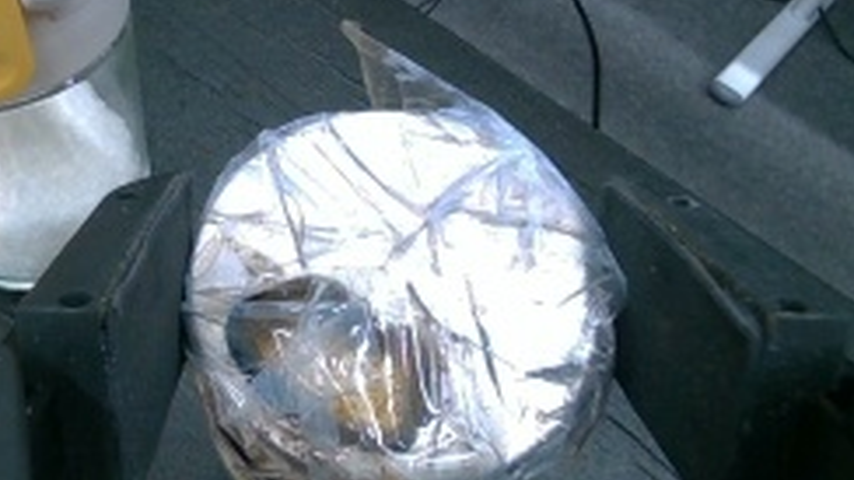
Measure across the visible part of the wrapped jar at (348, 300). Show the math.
True span ≈ 4.8 cm
Edge pixels: (215, 190), (552, 469)
Span in pixels = √((552 - 215)² + (469 - 190)²) = 438 px
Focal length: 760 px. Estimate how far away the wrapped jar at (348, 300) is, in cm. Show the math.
Depth = focal length · true span / span in pixels = 760 · 4.8 / 438 = 8.3 cm
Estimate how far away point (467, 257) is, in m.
0.083
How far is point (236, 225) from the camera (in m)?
0.087
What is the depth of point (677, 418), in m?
0.081
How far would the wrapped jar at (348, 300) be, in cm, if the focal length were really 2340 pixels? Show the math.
Depth = focal length · true span / span in pixels = 2340 · 4.8 / 438 = 25.6 cm
